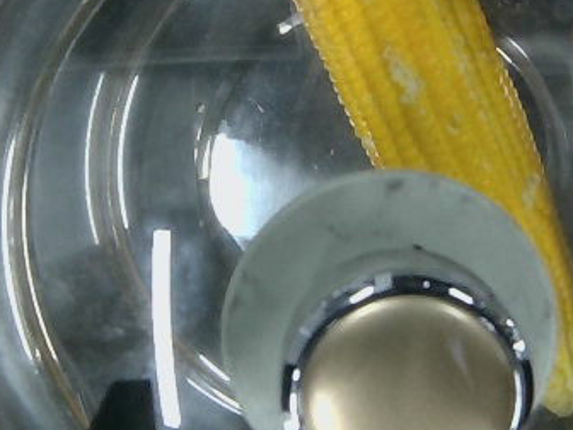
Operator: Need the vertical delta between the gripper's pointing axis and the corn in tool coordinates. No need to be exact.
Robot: up 8 cm
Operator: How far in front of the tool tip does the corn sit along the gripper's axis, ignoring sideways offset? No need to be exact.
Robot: roughly 7 cm
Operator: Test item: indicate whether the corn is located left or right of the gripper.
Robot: right
